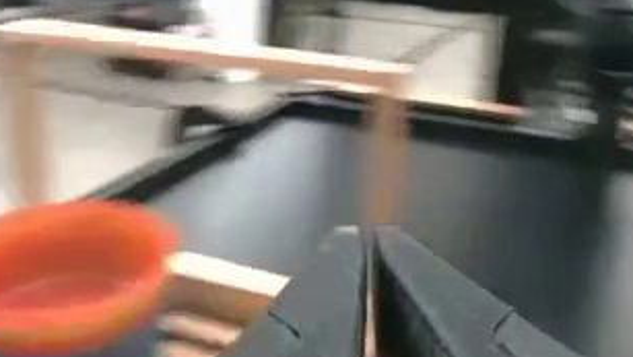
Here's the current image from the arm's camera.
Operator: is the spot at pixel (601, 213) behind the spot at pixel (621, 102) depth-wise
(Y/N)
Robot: N
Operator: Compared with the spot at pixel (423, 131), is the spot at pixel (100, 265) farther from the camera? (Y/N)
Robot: N
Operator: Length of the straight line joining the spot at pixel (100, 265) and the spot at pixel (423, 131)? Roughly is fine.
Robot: My estimate is 47 centimeters.
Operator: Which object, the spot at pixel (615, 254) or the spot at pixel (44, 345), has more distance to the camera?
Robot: That would be the spot at pixel (615, 254).
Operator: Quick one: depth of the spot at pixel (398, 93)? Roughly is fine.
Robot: That's 34 centimeters.
